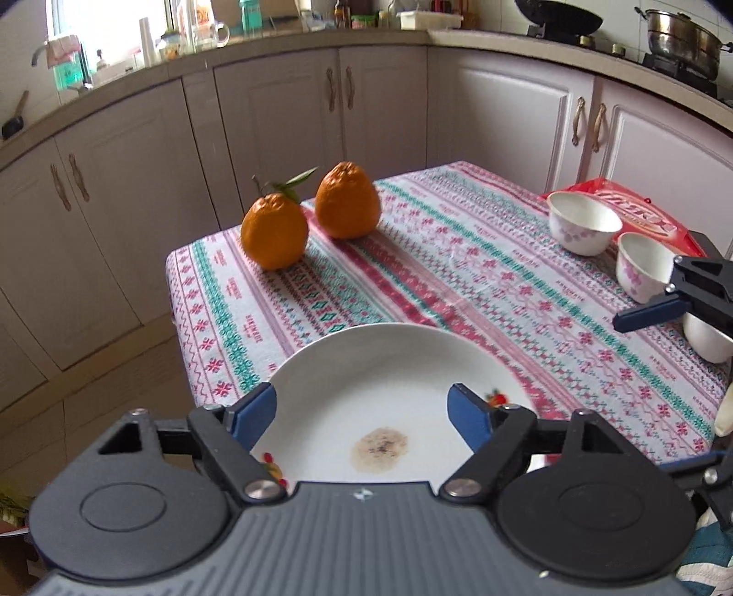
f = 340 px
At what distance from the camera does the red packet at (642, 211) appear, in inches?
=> 20.1
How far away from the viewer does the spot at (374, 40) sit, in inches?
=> 32.2
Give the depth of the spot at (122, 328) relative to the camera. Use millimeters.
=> 912
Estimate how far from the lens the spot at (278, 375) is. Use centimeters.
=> 21.9
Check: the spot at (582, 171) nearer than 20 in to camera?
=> Nope
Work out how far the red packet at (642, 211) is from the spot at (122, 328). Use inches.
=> 56.9
